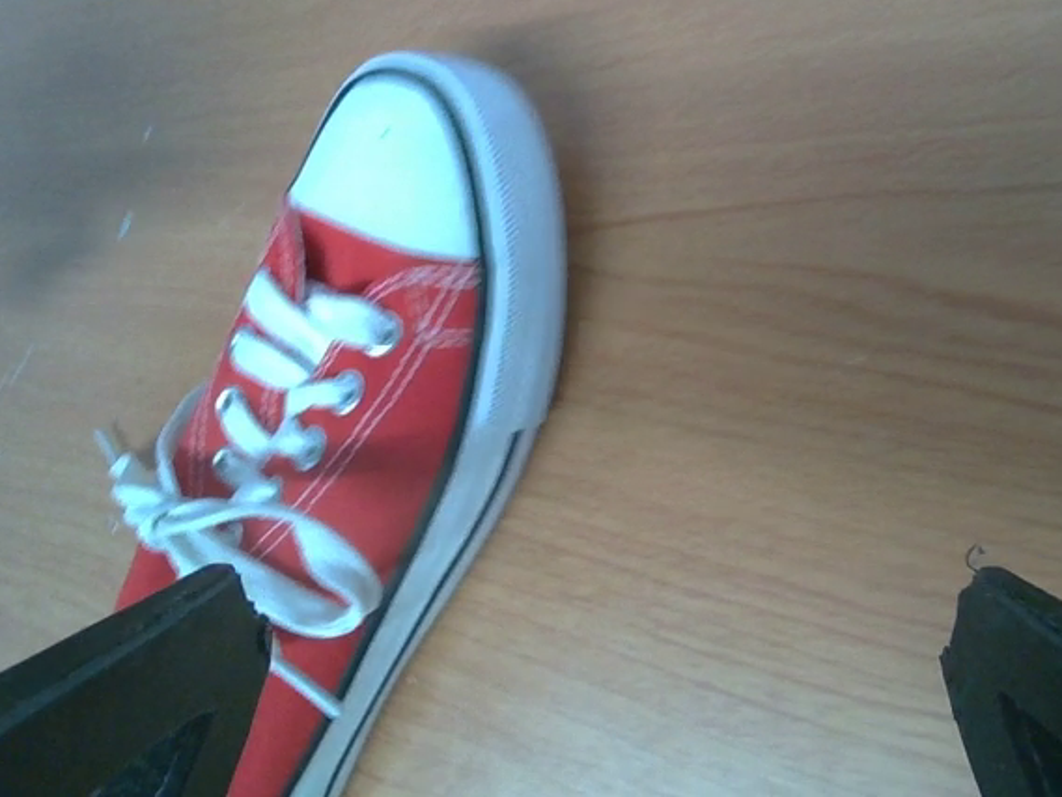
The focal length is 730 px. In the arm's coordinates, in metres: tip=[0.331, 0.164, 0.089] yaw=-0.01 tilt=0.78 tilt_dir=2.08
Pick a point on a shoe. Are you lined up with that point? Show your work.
Shoe: pixel (346, 460)
Spot straight below the gripper: (760, 563)
Gap right in the picture ≈ -0.083 m
Gap up in the picture ≈ 0.022 m
Picture right, in the arm's axes = (cos(yaw), sin(yaw)) = (cos(-0.01), sin(-0.01)) = (1.000, -0.010)
Picture up, in the arm's axes = (-sin(yaw), cos(yaw)) = (0.010, 1.000)
Move = gap right × picture right + gap up × picture up = -0.083 × (1.000, -0.010) + 0.022 × (0.010, 1.000) = (-0.083, 0.023) m
New position = tip + move = (0.331, 0.164) + (-0.083, 0.023) = (0.248, 0.187) m
Length of the move = √((-0.083)² + 0.023²) = 0.086 m
Lined up (within 0.02 m)? 0.086 ≥ 0.02, so no
